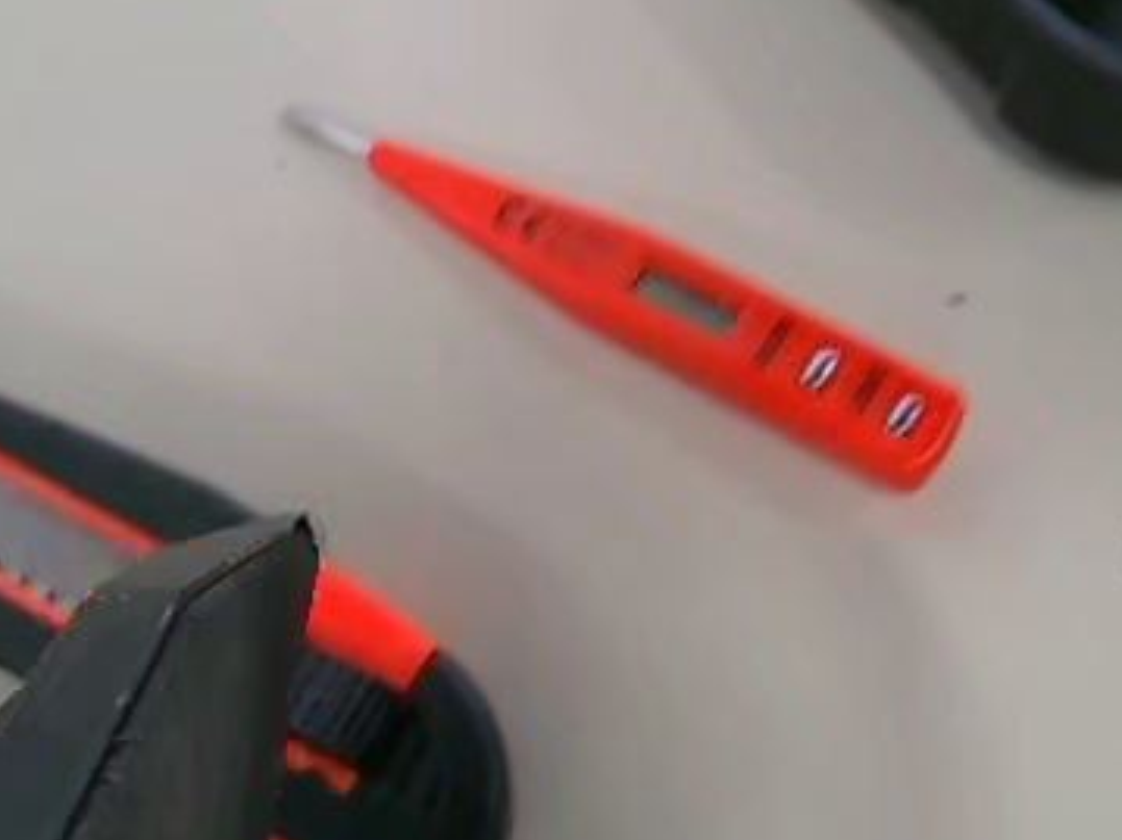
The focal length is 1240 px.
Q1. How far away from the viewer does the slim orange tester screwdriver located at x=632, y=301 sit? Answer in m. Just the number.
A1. 0.19

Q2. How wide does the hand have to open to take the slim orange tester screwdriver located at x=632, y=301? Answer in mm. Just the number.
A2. 17

